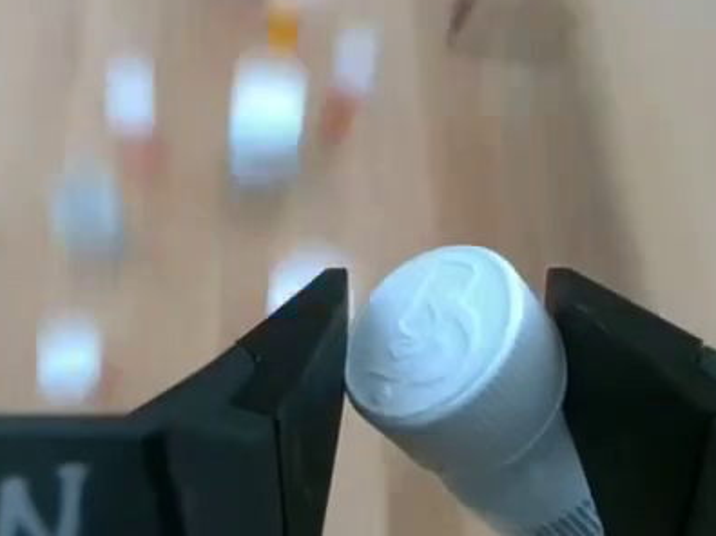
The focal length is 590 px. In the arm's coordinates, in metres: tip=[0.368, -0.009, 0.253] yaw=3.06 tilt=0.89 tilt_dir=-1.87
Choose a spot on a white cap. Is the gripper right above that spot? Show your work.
White cap: pixel (455, 344)
Going straight down, the gripper lands at: (437, 310)
Gap right in the picture ≈ -0.005 m, after correcting for the viewing angle (in raw pixels, the point is right of the landing spot)
Gap up in the picture ≈ -0.011 m
Picture right, in the arm's axes = (cos(yaw), sin(yaw)) = (cos(3.06), sin(3.06)) = (-0.997, 0.082)
Picture up, in the arm's axes = (-sin(yaw), cos(yaw)) = (-0.082, -0.997)
Move = gap right · picture right + gap up · picture up = -0.005 · (-0.997, 0.082) + (-0.011) · (-0.082, -0.997) = (0.006, 0.011) m
New position = tip + move = (0.368, -0.009) + (0.006, 0.011) = (0.374, 0.002) m
Distance to move = √(0.006² + 0.011²) = 0.013 m
Lined up (within 0.02 m)? 0.013 < 0.02, so yes
